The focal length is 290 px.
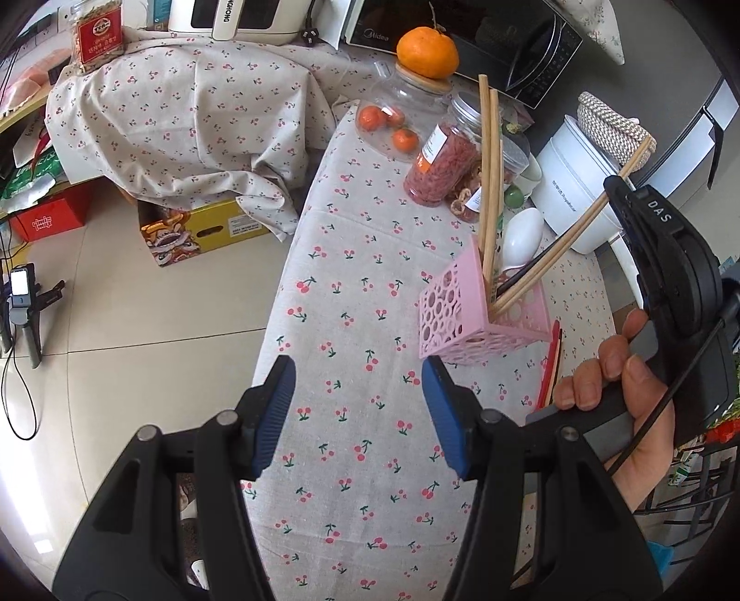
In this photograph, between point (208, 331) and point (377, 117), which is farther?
point (208, 331)

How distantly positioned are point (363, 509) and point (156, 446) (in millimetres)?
185

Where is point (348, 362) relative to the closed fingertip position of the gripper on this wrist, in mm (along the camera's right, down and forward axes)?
(-7, 25, 101)

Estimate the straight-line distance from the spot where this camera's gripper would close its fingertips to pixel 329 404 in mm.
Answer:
100

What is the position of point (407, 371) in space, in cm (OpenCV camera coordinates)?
(4.4, 7.1, 24.3)

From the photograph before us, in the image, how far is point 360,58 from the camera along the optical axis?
34.6cm

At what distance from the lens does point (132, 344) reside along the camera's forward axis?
0.427 metres

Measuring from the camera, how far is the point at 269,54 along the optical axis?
294 millimetres

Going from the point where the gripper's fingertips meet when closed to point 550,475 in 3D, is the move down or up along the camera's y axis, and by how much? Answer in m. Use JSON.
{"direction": "down", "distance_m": 0.018}

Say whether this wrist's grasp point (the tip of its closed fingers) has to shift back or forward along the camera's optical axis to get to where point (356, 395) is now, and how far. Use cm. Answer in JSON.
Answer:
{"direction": "forward", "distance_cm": 9.0}

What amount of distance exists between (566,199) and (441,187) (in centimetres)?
25.4

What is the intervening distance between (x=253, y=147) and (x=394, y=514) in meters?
0.539

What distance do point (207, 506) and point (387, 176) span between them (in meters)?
0.369

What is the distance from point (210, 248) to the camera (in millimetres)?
552

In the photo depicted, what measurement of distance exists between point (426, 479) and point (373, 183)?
325 mm

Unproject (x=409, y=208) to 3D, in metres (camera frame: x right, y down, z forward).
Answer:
(0.063, -0.100, 0.332)

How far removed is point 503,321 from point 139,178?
1.822ft

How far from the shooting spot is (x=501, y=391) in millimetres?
259

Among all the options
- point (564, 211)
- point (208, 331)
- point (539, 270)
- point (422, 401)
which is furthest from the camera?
point (208, 331)

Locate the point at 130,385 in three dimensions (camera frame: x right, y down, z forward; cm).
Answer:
(-43.8, 18.3, 39.6)

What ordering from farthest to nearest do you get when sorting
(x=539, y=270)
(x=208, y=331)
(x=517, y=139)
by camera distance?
(x=208, y=331) > (x=517, y=139) > (x=539, y=270)

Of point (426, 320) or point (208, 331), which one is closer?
point (426, 320)

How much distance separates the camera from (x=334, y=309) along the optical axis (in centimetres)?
24.9

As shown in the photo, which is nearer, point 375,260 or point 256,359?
point 375,260

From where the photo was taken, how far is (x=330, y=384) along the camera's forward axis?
0.718 feet

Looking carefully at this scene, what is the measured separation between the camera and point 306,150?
0.474m

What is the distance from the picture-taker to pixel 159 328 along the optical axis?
1.516 feet
